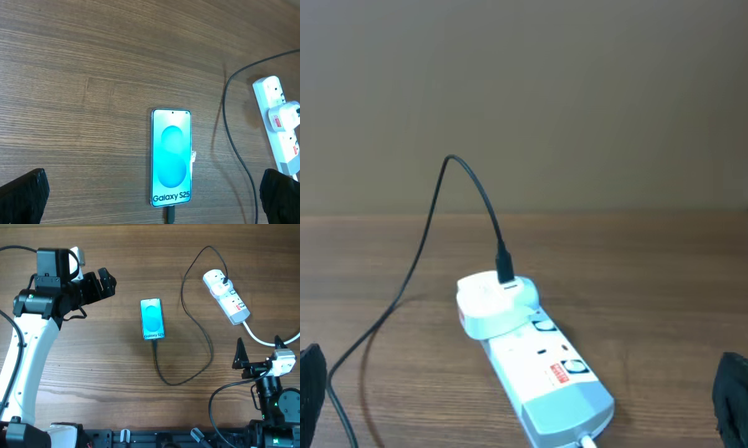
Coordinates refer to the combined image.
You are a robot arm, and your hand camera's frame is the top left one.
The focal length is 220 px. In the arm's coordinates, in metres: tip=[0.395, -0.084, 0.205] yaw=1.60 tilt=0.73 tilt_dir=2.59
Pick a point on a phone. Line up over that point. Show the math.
Phone: pixel (171, 157)
Where the gripper would land: (81, 147)
Offset right in the picture ≈ 0.133 m
Offset up in the picture ≈ -0.018 m
Picture right, in the arm's axes = (cos(yaw), sin(yaw)) = (cos(1.60), sin(1.60)) = (-0.029, 1.000)
Picture up, in the arm's axes = (-sin(yaw), cos(yaw)) = (-1.000, -0.029)
Move = offset right × picture right + offset up × picture up = 0.133 × (-0.029, 1.000) + (-0.018) × (-1.000, -0.029) = (0.014, 0.134) m
Goal = tip + move = (0.395, -0.084) + (0.014, 0.134) = (0.409, 0.050) m
Length of the move = √(0.014² + 0.134²) = 0.135 m
Lined up before the move (within 0.02 m)? 0.135 ≥ 0.02, so no
